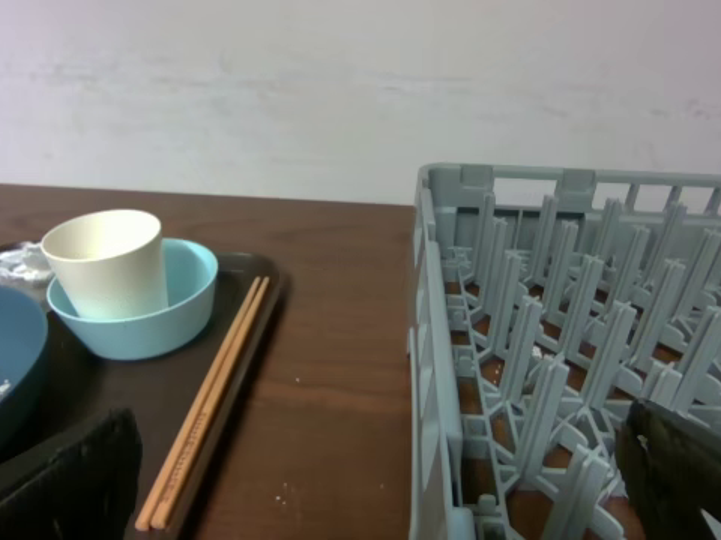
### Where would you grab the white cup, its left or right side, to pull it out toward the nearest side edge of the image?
left

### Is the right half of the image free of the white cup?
yes

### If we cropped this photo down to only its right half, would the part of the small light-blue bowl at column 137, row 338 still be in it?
no

